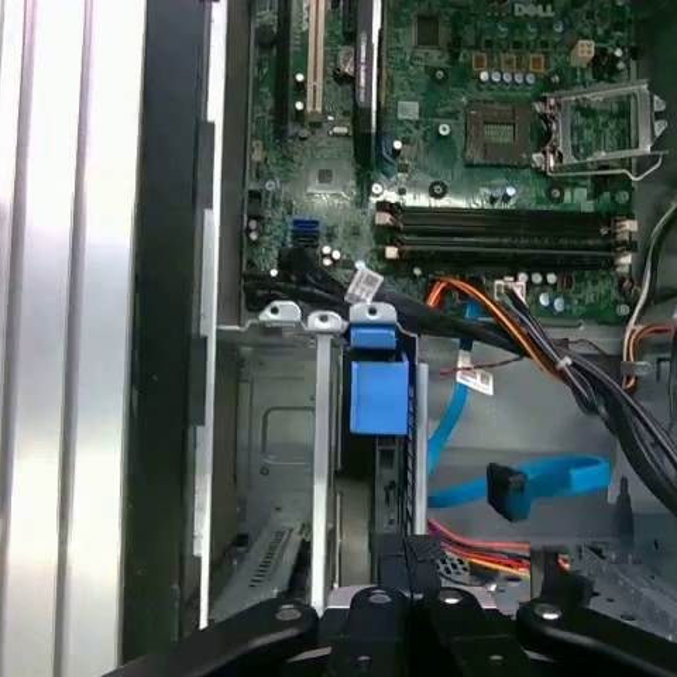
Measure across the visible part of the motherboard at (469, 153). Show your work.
Real size ≈ 23.6 cm
Endpoints: (249, 143), (631, 162)
Size in pixels = √((631 − 249)² + (162 − 143)²) = 382 px
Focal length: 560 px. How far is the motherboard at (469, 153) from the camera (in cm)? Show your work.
Distance from the camera = focal length × real size / size in pixels = 560 × 23.6 / 382 = 34.6 cm
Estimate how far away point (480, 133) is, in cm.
35.4
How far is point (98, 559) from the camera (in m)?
0.355
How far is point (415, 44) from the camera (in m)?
0.357
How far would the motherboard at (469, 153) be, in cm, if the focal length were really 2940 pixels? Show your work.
Distance from the camera = focal length × real size / size in pixels = 2940 × 23.6 / 382 = 181.6 cm
